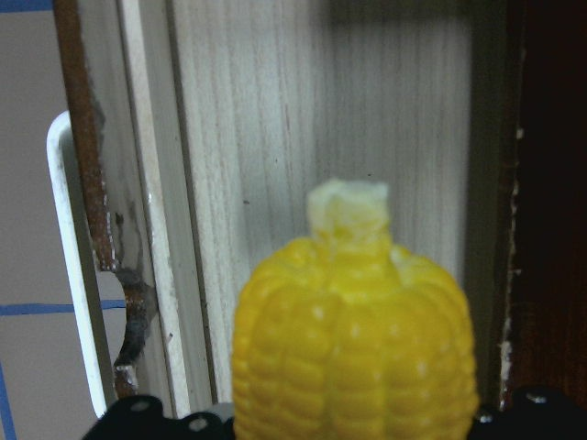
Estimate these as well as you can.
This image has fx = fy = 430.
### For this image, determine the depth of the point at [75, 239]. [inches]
Maybe 8.0 inches.

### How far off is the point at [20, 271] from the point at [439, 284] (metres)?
approx 0.365 metres

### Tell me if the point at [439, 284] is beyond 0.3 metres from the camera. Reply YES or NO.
NO

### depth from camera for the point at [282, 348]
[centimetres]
Its depth is about 10.4 centimetres.

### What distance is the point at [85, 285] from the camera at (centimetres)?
Its depth is about 21.1 centimetres.

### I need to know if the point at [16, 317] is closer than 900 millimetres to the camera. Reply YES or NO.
YES

